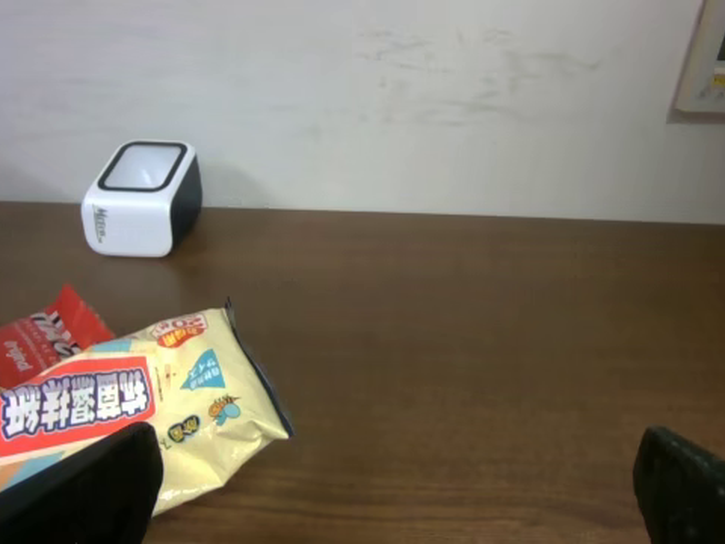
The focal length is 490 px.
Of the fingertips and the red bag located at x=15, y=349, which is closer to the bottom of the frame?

The fingertips are closer to the bottom edge than the red bag located at x=15, y=349.

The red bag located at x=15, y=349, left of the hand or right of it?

To center on the red bag located at x=15, y=349, the arm must translate left.

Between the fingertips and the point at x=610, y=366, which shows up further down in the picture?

In the picture, the fingertips appear further down.

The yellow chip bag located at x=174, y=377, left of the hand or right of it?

To center on the yellow chip bag located at x=174, y=377, the arm must translate left.

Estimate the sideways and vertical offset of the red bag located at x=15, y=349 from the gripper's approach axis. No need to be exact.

In gripper coordinates, pointing the fingers straight at the red bag located at x=15, y=349 calls for a shift of 0.25 m to the left and 0.11 m down.

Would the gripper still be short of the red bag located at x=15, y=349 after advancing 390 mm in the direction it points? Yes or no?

no

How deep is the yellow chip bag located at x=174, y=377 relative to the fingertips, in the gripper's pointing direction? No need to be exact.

For the fingertips to be even with the yellow chip bag located at x=174, y=377, the arm must advance 0.16 m.

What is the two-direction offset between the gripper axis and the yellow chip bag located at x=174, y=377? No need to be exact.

The sideways and vertical offset from the gripper's axis to the yellow chip bag located at x=174, y=377 is 0.13 m to the left and 0.11 m down.

